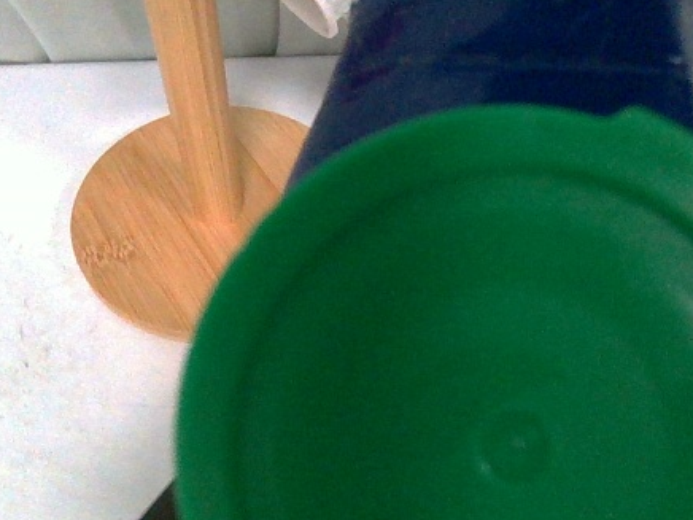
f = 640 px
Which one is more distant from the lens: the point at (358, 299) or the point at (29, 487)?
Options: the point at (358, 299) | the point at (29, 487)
the point at (29, 487)

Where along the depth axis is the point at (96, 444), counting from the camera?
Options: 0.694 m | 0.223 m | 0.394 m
0.223 m

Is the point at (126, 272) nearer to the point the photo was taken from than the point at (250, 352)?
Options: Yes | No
No

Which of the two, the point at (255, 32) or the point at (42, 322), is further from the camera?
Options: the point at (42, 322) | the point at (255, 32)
the point at (255, 32)

